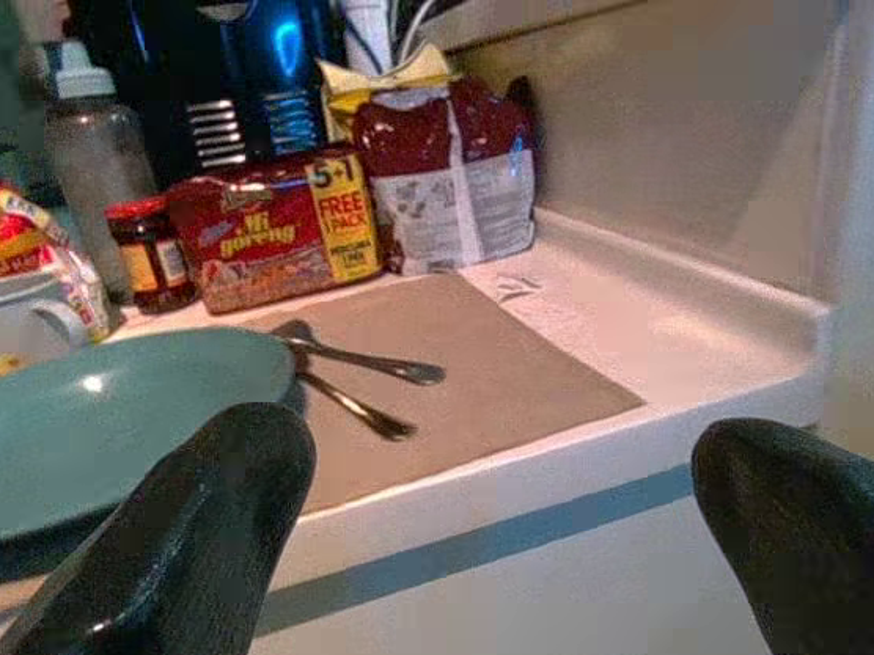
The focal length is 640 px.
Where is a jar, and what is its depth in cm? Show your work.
Location: (140, 226)
Opposite edges: (133, 201), (170, 309)
Size in pixels = sqrt((170 - 133)**2 + (309 - 201)**2) = 114 px
Physical size ~ 10.7 cm
Distance from the camera = focal length * physical size / size in pixels = 640 * 10.7 / 114 = 60.1 cm
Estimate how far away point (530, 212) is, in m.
0.63
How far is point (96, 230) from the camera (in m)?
0.63
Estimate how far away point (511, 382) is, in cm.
38.4
